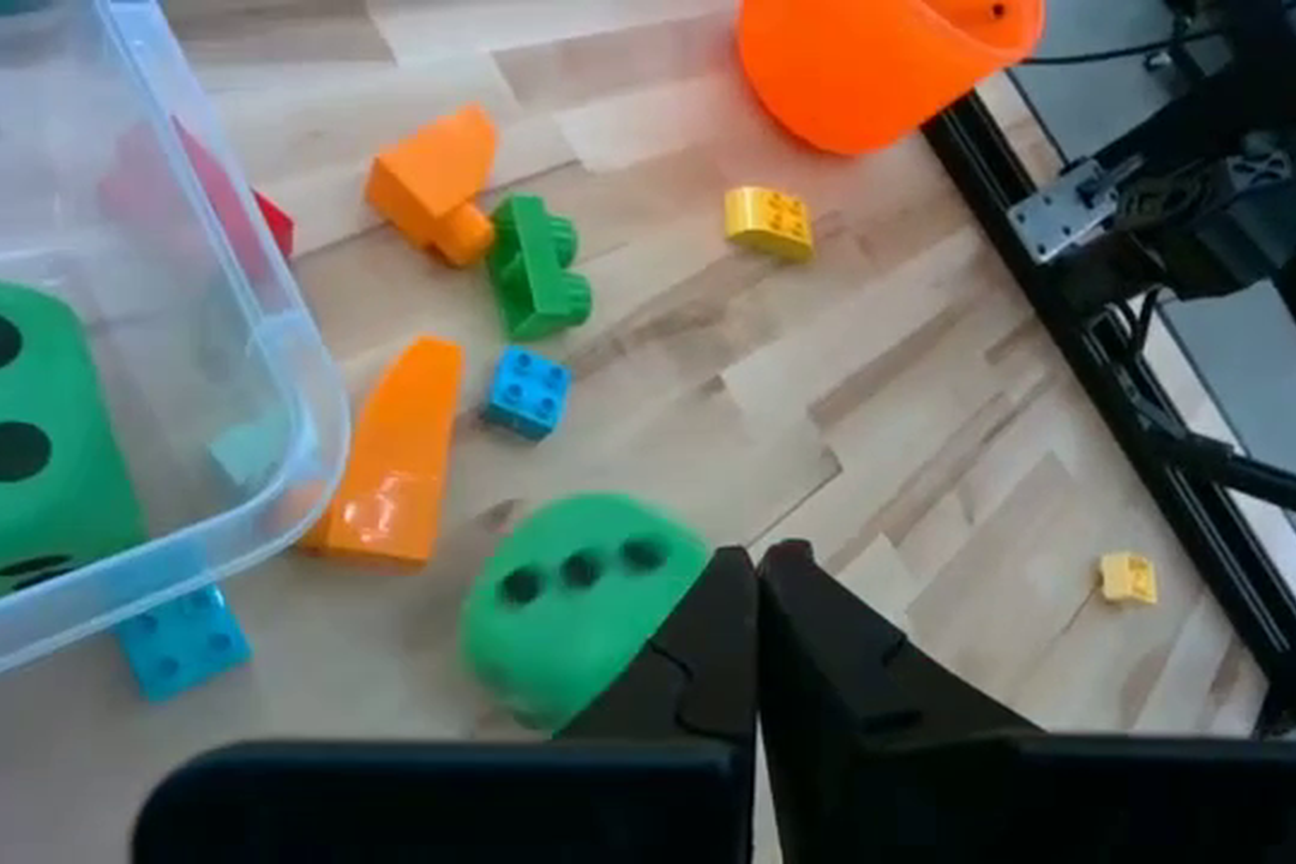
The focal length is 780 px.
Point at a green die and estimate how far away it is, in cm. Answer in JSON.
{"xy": [589, 574], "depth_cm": 27.6}
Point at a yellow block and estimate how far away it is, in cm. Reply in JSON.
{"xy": [766, 214], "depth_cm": 47.4}
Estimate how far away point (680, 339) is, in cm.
43.4
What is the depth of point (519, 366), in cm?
35.3
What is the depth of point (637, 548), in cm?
28.4
